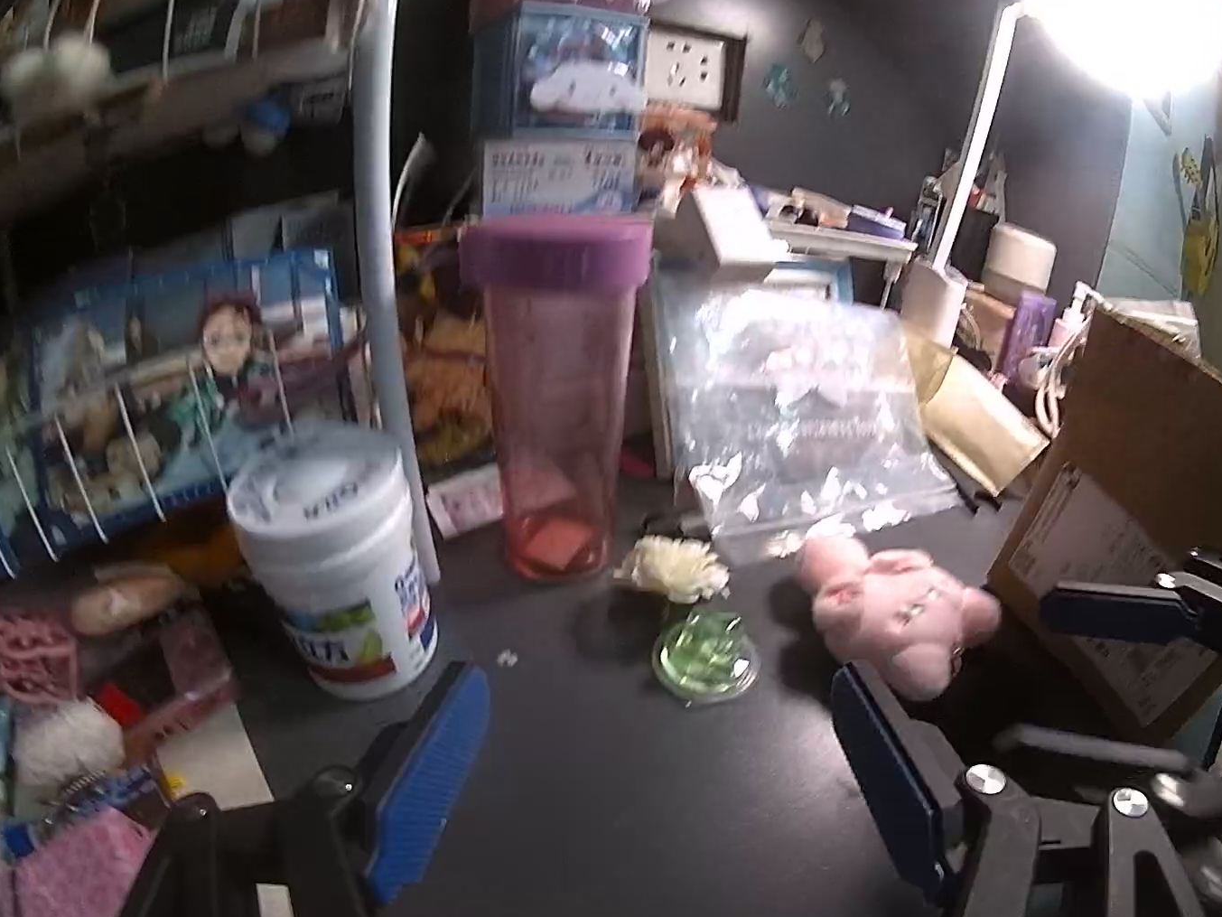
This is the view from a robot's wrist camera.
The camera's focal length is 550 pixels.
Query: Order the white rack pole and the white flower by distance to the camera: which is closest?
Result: the white rack pole
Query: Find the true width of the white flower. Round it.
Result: ~0.05 metres
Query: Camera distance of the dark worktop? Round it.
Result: ~0.18 metres
